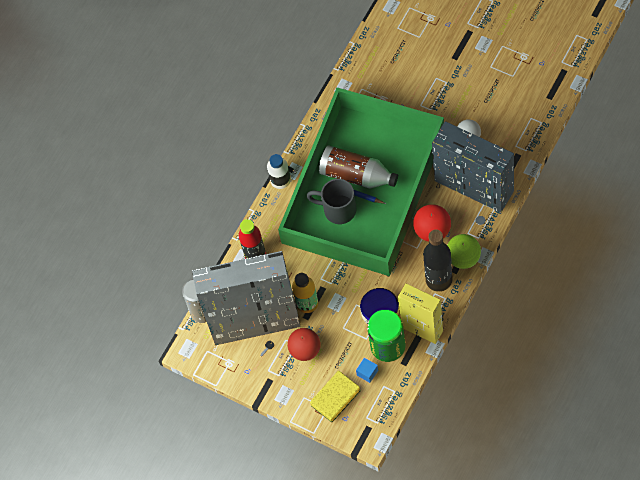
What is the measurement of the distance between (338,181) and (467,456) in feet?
3.462

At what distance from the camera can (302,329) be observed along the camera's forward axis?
4220mm

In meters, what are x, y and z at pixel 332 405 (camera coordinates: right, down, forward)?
(0.027, 0.358, 4.178)

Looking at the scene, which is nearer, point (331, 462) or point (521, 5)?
point (521, 5)

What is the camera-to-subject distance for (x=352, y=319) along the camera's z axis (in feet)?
14.055

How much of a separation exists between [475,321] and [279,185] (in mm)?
1004

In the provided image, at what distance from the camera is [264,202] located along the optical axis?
14.513ft

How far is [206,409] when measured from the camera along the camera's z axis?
5172 mm

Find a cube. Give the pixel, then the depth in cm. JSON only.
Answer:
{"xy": [367, 370], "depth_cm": 419.4}

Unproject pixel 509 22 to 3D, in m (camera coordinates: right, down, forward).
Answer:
(0.447, -0.514, 4.566)

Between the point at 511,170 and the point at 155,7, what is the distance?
5.893 feet

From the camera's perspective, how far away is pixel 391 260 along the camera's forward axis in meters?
4.285

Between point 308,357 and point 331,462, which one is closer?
point 308,357

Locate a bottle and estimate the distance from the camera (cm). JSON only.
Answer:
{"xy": [278, 171], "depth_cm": 436.6}

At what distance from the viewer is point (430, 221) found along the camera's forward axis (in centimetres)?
428.3

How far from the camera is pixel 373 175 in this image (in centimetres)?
435.7

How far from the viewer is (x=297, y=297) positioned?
13.877ft

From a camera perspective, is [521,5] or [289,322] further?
[521,5]

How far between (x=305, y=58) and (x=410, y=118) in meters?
1.215
